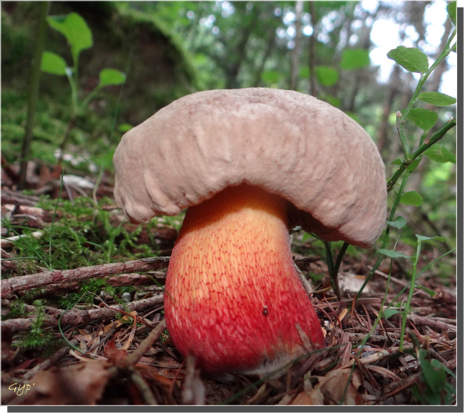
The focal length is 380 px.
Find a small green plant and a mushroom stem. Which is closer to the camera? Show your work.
Small green plant: at (61, 66), depth ≈ 29.0 cm
Mushroom stem: at (238, 286), depth ≈ 13.7 cm
Compare the depths: 13.7 < 29.0
Closer to the camera: mushroom stem
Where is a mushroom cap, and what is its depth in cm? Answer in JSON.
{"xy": [258, 158], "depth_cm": 12.3}
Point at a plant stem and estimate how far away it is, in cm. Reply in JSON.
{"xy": [385, 234], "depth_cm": 16.4}
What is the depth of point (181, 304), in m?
0.14
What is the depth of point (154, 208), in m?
0.13
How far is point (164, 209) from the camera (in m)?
0.13
